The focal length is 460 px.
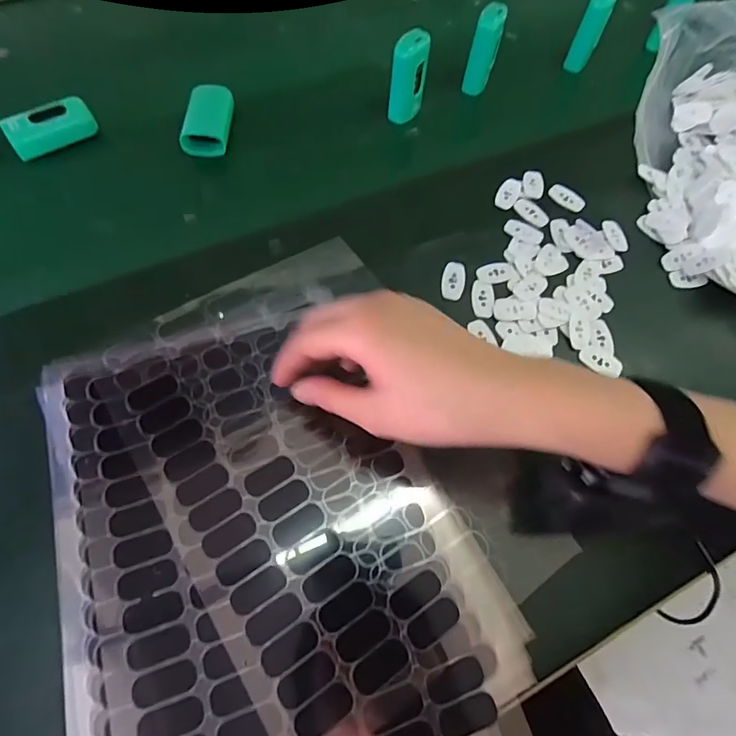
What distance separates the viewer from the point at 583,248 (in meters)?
0.36

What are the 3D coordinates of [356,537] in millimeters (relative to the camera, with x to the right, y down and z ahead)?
(-7, 97, 262)

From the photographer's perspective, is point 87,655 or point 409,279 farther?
point 409,279

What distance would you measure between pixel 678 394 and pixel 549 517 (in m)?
0.09

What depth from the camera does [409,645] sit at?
243 millimetres

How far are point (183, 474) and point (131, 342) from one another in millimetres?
94

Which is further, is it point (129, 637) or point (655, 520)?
point (655, 520)

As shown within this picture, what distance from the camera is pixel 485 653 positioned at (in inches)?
9.67

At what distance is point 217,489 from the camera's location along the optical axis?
26.6 centimetres

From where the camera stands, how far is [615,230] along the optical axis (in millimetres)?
373

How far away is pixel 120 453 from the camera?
0.883 ft

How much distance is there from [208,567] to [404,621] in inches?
4.36

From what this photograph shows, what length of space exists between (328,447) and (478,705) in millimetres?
156

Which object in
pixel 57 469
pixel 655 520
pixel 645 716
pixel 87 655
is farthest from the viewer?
pixel 645 716

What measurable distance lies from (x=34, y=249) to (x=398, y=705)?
39.2 cm

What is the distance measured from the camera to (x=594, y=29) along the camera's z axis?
1.438ft

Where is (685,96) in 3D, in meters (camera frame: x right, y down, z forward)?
(0.306, -0.261, 0.440)

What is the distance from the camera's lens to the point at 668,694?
0.85m

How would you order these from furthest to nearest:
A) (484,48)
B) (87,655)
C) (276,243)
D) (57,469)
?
(484,48) → (276,243) → (57,469) → (87,655)

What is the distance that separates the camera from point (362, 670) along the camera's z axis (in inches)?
9.34

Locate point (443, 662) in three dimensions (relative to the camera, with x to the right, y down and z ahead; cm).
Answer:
(4.0, 15.6, 24.1)

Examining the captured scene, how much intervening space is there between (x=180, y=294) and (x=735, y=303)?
1.394 ft

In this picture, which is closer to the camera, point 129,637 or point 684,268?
point 129,637
